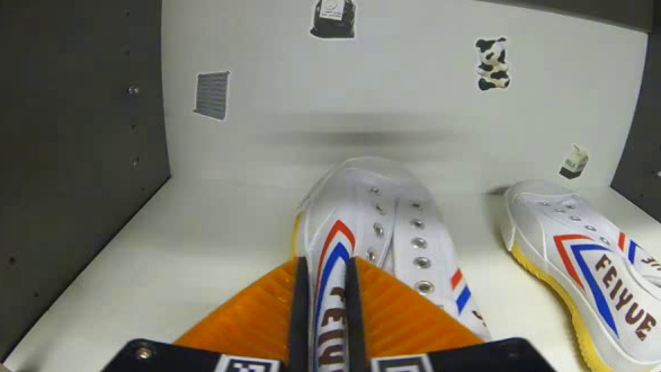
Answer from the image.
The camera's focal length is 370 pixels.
<question>The spot at pixel (467,345) vs the pale shelf at pixel (170,256): is the first one farther from the camera? Return a boolean. (Use 'skip' if it's out of view.)</question>
<answer>false</answer>
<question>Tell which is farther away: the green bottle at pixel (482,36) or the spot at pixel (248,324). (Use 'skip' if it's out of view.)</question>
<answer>skip</answer>
